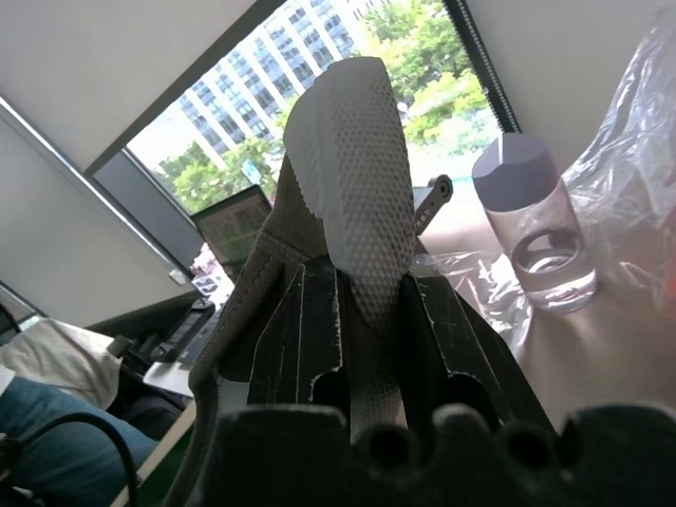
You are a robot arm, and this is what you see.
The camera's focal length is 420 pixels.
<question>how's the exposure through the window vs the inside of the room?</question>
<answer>The view through the window is bright and partly washed out, while the inside is noticeably dimmer.</answer>
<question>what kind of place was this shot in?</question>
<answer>It's an indoor workspace by a window, with a building and trees outside.</answer>
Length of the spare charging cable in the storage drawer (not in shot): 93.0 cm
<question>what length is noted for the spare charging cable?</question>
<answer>The spare charging cable is listed as 93.0 cm long.</answer>
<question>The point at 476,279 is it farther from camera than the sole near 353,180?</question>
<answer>yep</answer>
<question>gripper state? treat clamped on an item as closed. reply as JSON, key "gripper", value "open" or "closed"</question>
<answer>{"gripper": "closed"}</answer>
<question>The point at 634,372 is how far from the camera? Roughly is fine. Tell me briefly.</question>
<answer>Maybe 28 centimeters.</answer>
